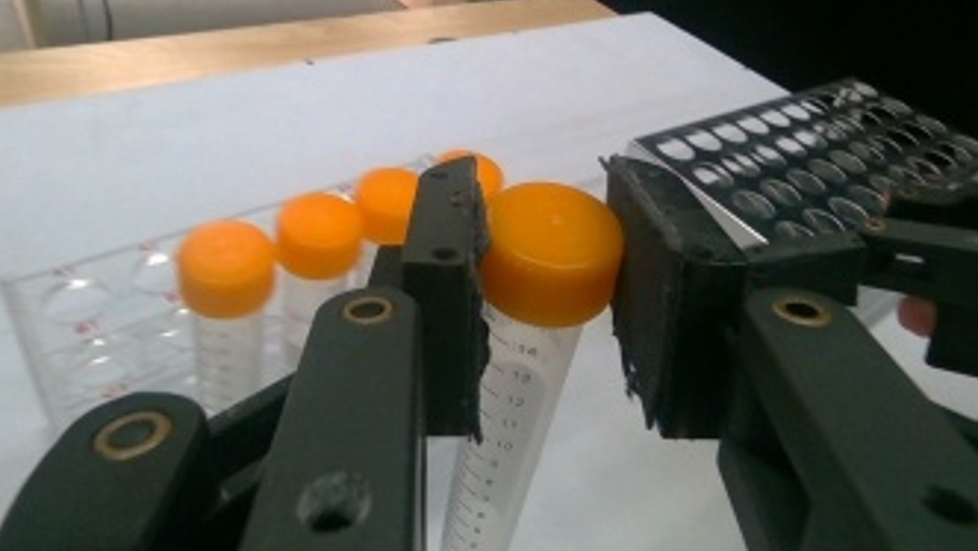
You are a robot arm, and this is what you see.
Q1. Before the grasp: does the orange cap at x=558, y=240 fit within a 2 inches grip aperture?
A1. yes

